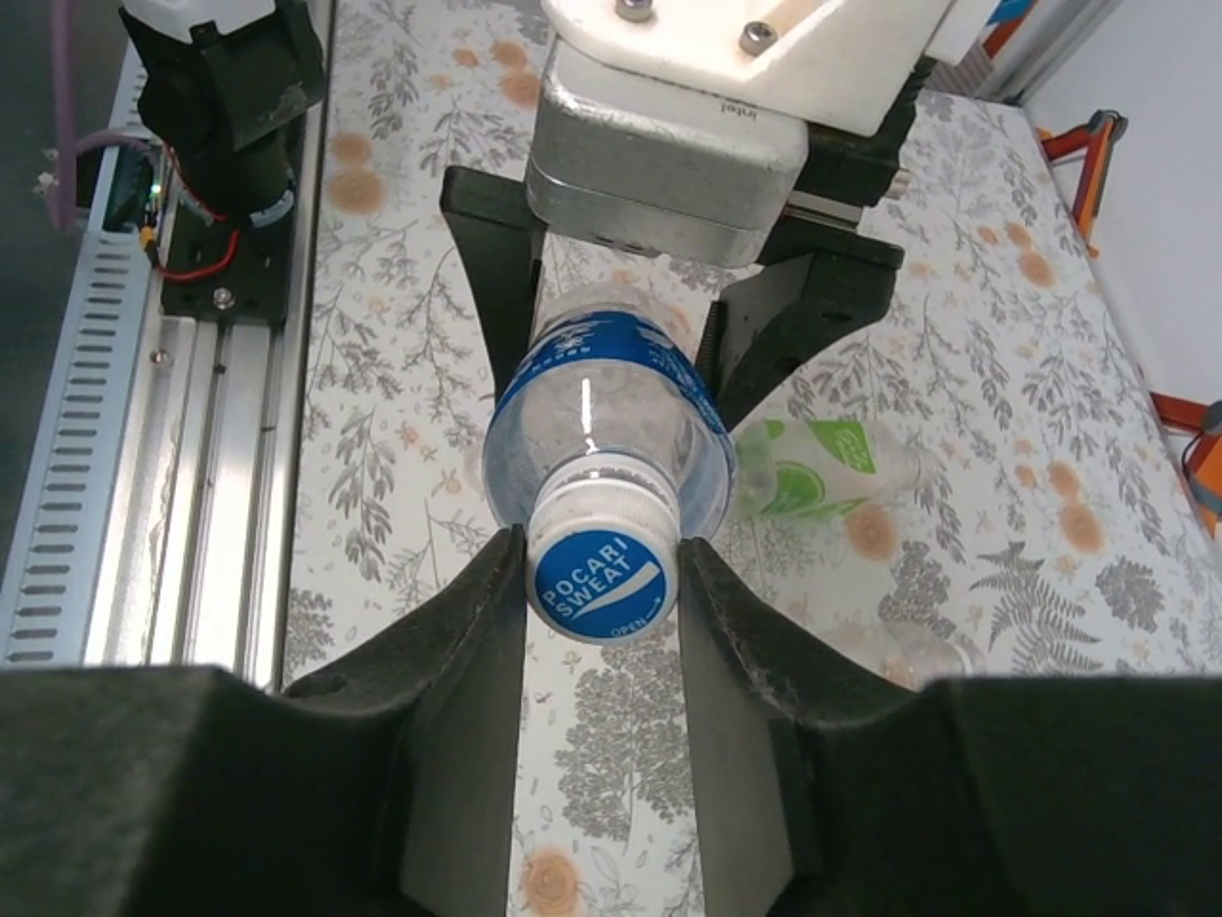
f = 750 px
Width across the white cap at pixel [604, 520], please. (Unit: inches) Just the number.
Answer: 1
From where this photo was taken, how far away is the white cap at pixel [604, 520]? (Unit: inches) Just the number.
Answer: 5
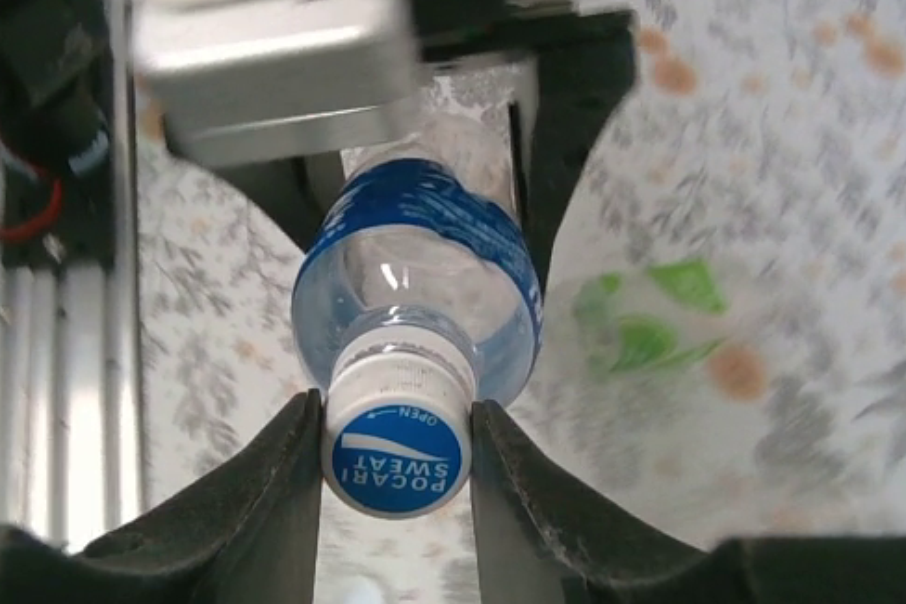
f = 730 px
Width across the white bottle cap, please. (Unit: inches) Just the number.
Answer: 1
From where this photo was taken, how far away is the white bottle cap? (Unit: inches) Just the number.
Answer: 5
